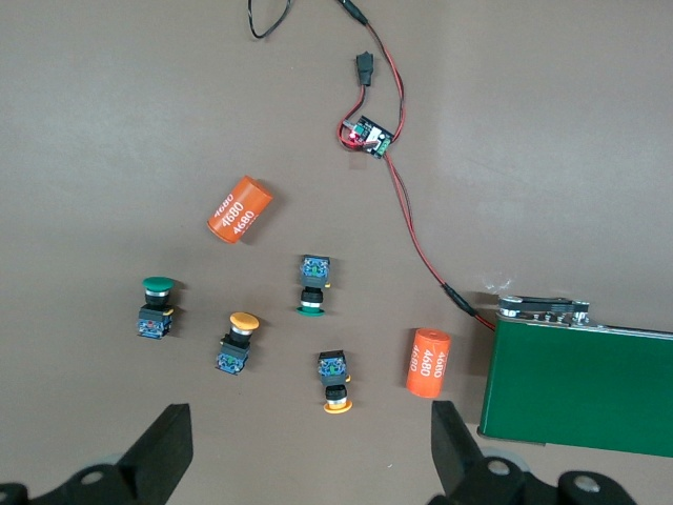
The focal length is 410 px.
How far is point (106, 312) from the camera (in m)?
0.57
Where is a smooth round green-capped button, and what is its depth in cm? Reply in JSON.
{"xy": [158, 284], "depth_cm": 53.8}
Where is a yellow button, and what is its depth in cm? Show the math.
Pixel: (244, 321)
Endpoints: (230, 321), (258, 321)
Apparent span = 258 - 230 = 28 px
Actual span ≈ 3.6 cm
Depth = focal length * actual span / apparent span = 410 * 3.6 / 28 = 52.7 cm
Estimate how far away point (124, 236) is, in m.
0.55
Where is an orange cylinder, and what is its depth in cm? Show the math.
Pixel: (248, 199)
Endpoints: (217, 236), (260, 184)
Apparent span = sqrt((260 - 217)^2 + (236 - 184)^2) = 67 px
Actual span ≈ 8.4 cm
Depth = focal length * actual span / apparent span = 410 * 8.4 / 67 = 51.4 cm
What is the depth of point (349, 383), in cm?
57.6
